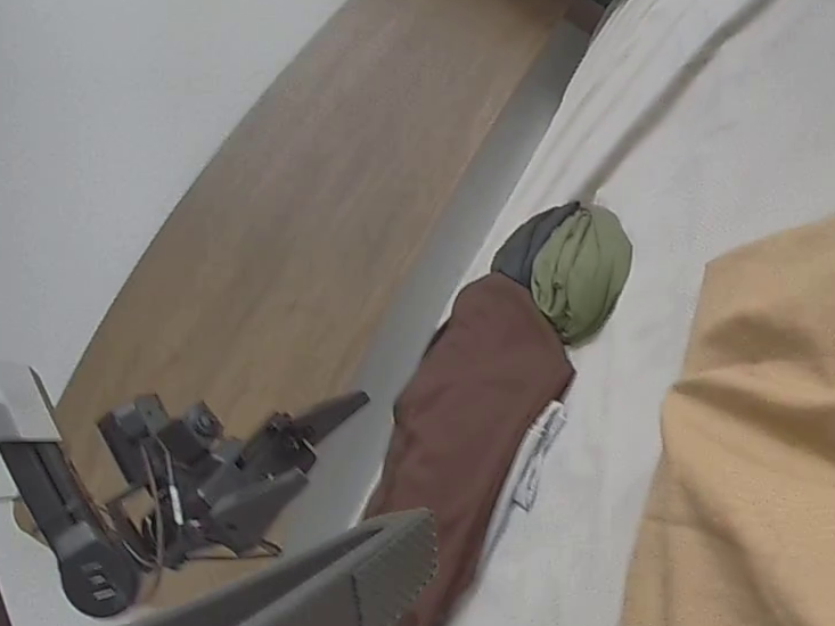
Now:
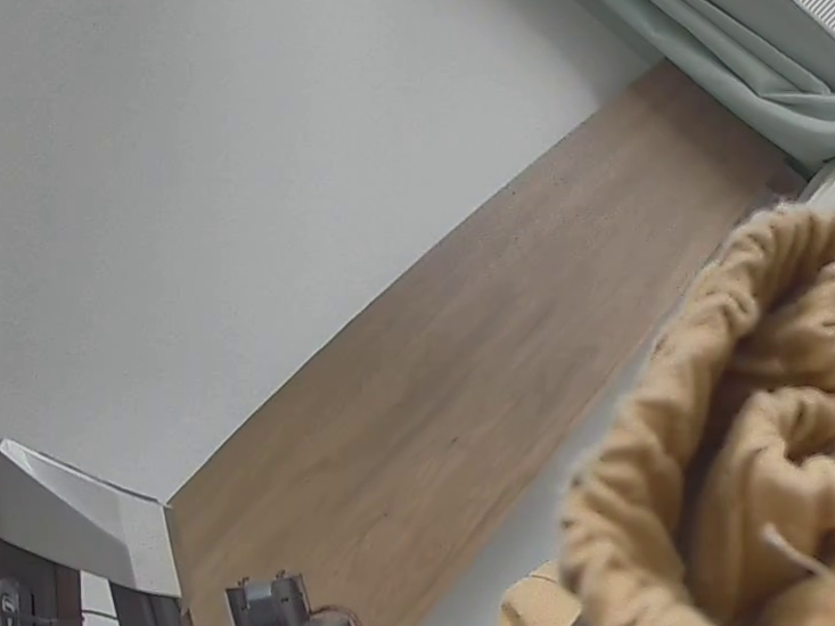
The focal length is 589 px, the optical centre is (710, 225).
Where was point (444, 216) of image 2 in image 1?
[245, 94]
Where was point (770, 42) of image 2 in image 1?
out of view
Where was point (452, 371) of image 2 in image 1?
[278, 241]
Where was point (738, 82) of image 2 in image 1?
out of view
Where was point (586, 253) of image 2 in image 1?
[391, 105]
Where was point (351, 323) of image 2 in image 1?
[171, 216]
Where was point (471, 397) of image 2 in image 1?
[301, 263]
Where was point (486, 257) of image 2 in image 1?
[292, 125]
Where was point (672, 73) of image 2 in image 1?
out of view
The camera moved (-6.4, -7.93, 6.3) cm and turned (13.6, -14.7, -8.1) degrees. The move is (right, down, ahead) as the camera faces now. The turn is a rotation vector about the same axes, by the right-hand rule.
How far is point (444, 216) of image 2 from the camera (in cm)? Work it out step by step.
Match in image 1: (245, 94)
Lens distortion: too large to triangulate
Depth: about 102.7 cm
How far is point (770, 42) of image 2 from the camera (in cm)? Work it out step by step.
Match in image 1: out of view, so can't triangulate
Depth: about 124.6 cm
